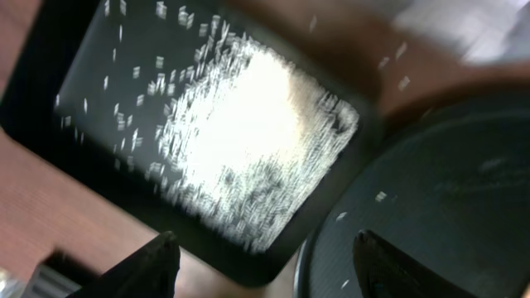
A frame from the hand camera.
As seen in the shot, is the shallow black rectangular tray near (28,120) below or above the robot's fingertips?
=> above
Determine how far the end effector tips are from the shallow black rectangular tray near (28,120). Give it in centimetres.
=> 26.3 cm
